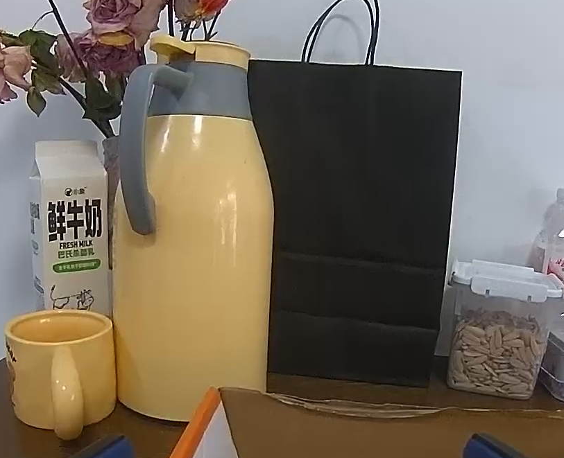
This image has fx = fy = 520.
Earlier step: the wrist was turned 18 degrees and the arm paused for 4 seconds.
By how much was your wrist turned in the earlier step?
18 degrees
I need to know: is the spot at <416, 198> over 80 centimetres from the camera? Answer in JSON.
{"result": false}
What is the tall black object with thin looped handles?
A paper bag
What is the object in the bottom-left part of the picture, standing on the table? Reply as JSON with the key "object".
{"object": "mug"}
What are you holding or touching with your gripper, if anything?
Nothing that can be seen
